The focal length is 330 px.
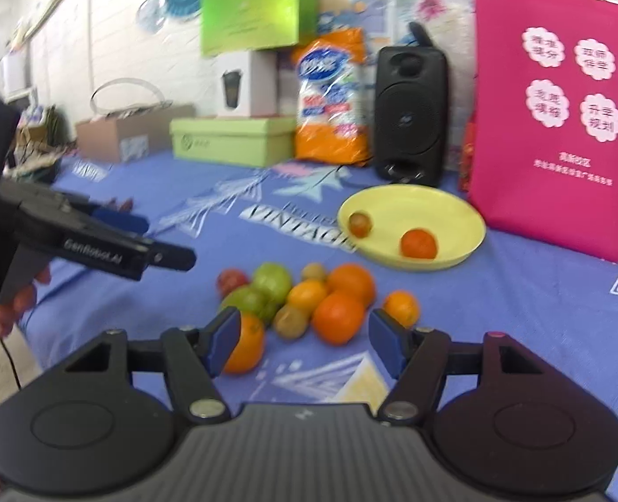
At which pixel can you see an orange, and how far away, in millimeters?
(339, 318), 237 millimeters

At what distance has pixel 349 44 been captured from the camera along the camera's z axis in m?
0.559

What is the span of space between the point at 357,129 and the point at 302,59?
0.602 ft

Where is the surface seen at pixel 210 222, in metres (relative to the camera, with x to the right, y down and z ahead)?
(-0.134, -0.038, 0.435)

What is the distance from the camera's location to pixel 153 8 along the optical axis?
0.738 meters

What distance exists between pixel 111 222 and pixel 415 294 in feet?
0.933

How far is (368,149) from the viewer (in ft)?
1.998

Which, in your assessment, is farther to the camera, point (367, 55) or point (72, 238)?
point (367, 55)

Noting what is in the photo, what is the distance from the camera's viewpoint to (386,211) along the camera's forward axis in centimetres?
44.5

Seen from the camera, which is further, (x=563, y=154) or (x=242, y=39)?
(x=242, y=39)

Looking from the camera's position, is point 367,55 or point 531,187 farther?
point 367,55

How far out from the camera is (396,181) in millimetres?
540

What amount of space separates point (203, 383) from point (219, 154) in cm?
65.6

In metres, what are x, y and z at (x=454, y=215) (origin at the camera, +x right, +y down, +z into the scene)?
(0.202, -0.047, 0.423)

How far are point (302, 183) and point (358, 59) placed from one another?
0.282 meters

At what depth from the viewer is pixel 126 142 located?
69.7cm

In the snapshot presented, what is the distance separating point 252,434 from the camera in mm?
51

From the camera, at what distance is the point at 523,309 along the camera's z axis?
0.884ft
